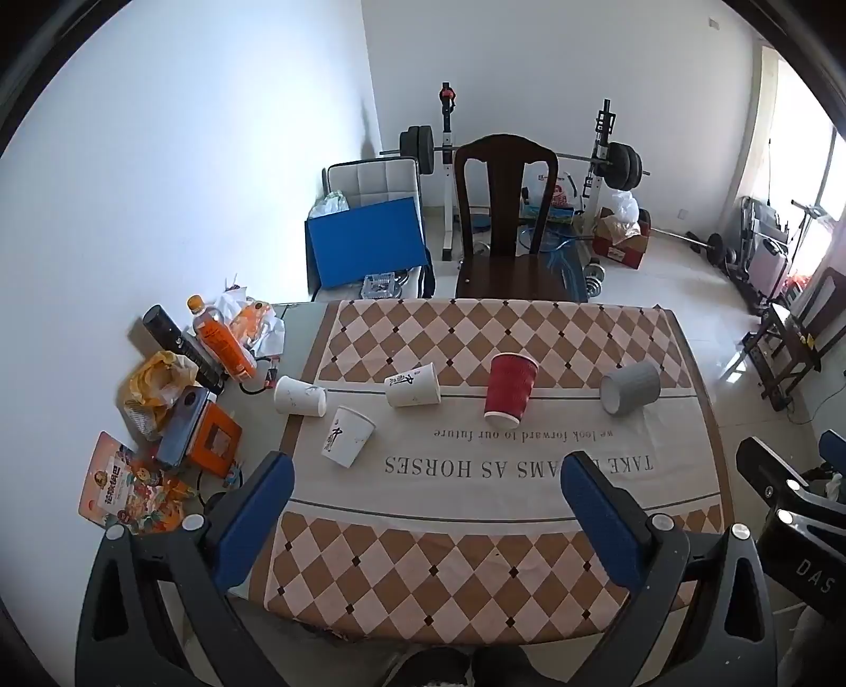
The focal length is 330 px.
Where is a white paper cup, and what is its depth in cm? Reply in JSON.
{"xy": [413, 384], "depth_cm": 54.5}
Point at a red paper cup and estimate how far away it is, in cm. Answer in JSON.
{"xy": [508, 390], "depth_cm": 51.6}
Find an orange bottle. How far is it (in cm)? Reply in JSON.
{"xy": [222, 338], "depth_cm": 54.0}
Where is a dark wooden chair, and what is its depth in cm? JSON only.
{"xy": [504, 222], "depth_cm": 124.9}
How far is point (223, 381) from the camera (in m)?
0.65
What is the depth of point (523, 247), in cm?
178.7
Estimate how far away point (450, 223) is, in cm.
215.5
